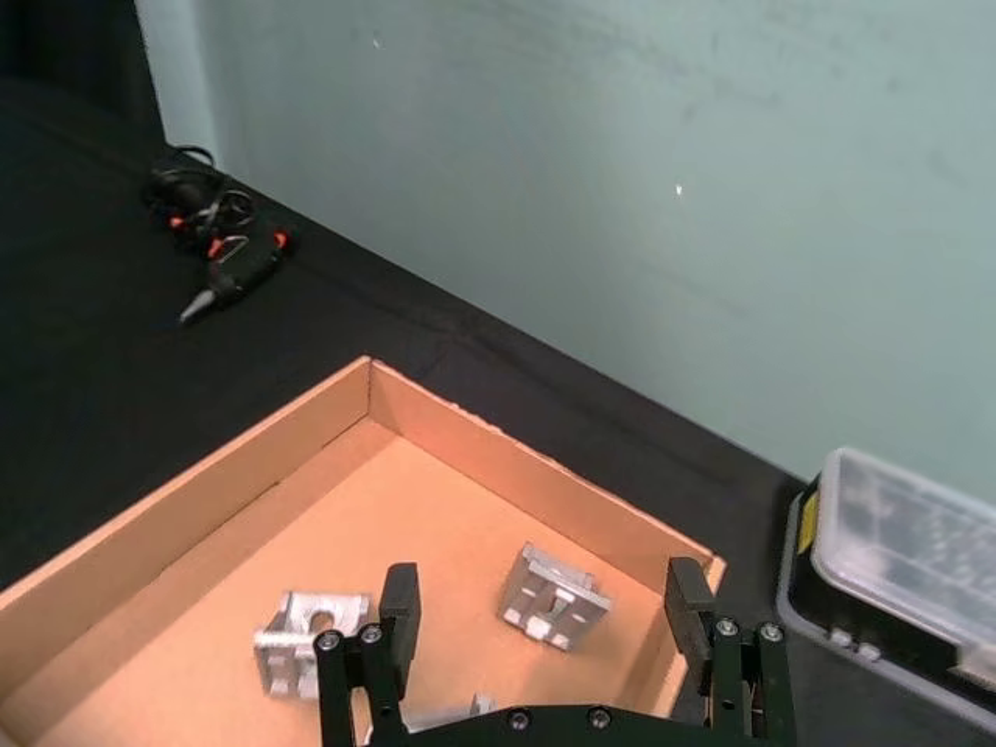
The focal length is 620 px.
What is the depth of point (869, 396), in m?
0.585
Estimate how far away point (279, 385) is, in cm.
34.9
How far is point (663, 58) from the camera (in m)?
0.549
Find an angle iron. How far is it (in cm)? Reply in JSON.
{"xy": [551, 596], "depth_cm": 23.8}
